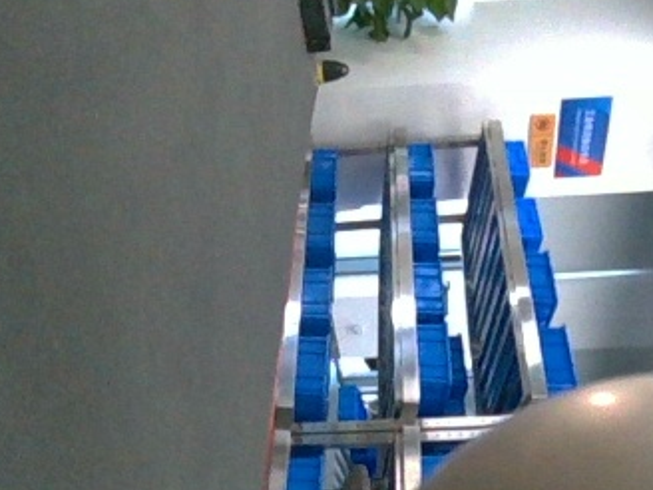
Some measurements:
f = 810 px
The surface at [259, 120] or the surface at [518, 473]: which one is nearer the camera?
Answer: surface at [518, 473]
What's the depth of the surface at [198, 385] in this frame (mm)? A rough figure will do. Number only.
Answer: 633
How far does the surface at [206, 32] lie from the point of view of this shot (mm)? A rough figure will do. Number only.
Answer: 740
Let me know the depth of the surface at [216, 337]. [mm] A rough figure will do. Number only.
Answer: 691
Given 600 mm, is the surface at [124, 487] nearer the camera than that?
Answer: yep
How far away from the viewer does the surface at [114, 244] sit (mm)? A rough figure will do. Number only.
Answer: 477
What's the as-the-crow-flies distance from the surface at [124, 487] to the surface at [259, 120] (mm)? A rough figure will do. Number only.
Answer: 558
